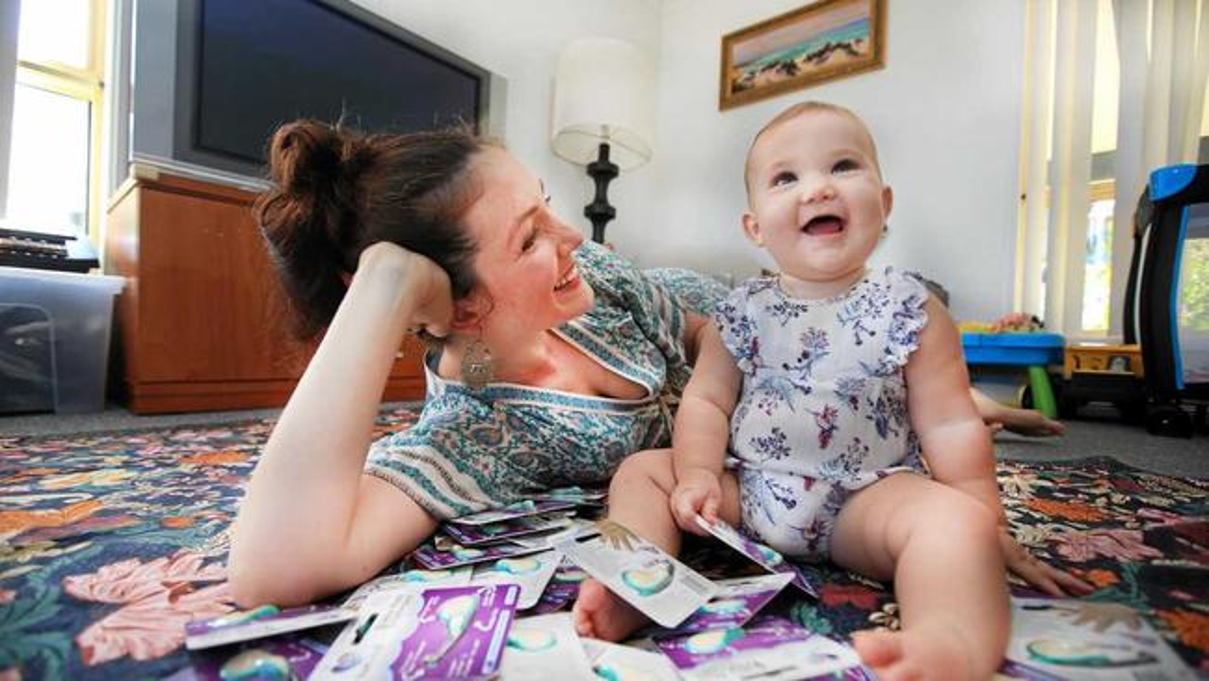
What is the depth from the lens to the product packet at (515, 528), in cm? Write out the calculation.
Opposite edges: (440, 534), (572, 520)
True span parallel to the image plane ~ 13.7 cm
Span in pixels = sqrt((572 - 440)**2 + (534 - 520)**2) = 133 px
Focal length ~ 620 px
Depth = focal length * true span / span in pixels = 620 * 13.7 / 133 = 63.9 cm
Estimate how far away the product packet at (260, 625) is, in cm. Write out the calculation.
Opposite edges: (185, 640), (355, 608)
True span parallel to the image plane ~ 12.0 cm
Span in pixels = sqrt((355 - 185)**2 + (640 - 608)**2) = 173 px
Depth = focal length * true span / span in pixels = 620 * 12.0 / 173 = 43.0 cm
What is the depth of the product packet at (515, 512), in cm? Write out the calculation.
Opposite edges: (450, 522), (573, 500)
True span parallel to the image plane ~ 13.8 cm
Span in pixels = sqrt((573 - 450)**2 + (522 - 500)**2) = 125 px
Depth = focal length * true span / span in pixels = 620 * 13.8 / 125 = 68.4 cm
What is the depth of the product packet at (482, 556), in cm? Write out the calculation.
Opposite edges: (416, 550), (541, 551)
True span parallel to the image plane ~ 11.7 cm
Span in pixels = sqrt((541 - 416)**2 + (551 - 550)**2) = 125 px
Depth = focal length * true span / span in pixels = 620 * 11.7 / 125 = 58.0 cm
